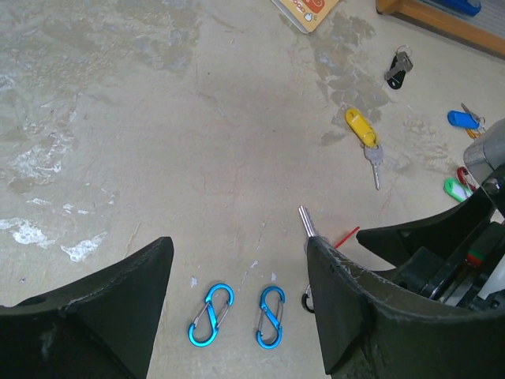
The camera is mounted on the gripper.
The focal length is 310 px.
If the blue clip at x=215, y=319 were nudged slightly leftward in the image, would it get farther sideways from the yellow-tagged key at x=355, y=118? Yes
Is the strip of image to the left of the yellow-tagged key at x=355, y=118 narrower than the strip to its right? No
